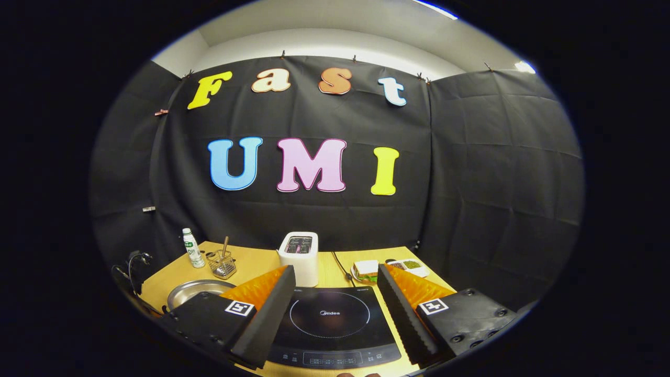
Operator: Please compute the straight-line distance between the surface at column 233, row 93 and the surface at column 339, row 115.
Robot: distance from the surface at column 233, row 93 to the surface at column 339, row 115 is roughly 68.0 cm
Operator: Range to the surface at column 233, row 93?
Robot: The depth at the surface at column 233, row 93 is 69.1 cm.
Operator: Tell me how far into the scene the surface at column 309, row 243 sits, measured from the camera.
Robot: From the lens, the surface at column 309, row 243 is about 57.9 cm away.
Operator: Checking: how far is the surface at column 364, row 231 from the surface at column 311, row 116?
Robot: The vector from the surface at column 364, row 231 to the surface at column 311, row 116 has a length of 79.8 cm.
Operator: depth from camera for the surface at column 355, row 192
Robot: The estimated depth of the surface at column 355, row 192 from the camera is 91.8 cm.
